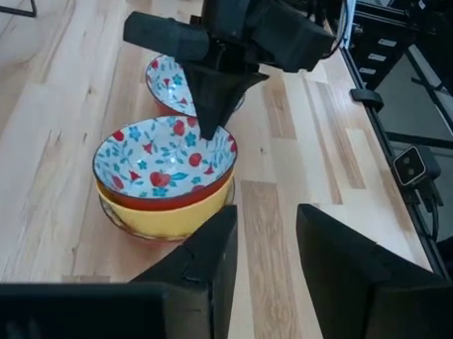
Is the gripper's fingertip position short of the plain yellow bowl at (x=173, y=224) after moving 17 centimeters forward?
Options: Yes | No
No
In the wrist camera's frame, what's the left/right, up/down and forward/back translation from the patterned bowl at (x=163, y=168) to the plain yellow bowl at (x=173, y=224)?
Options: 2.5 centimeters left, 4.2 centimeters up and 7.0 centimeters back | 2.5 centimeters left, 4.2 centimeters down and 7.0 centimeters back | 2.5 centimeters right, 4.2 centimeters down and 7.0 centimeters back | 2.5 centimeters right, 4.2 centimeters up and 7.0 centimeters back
2.5 centimeters right, 4.2 centimeters down and 7.0 centimeters back
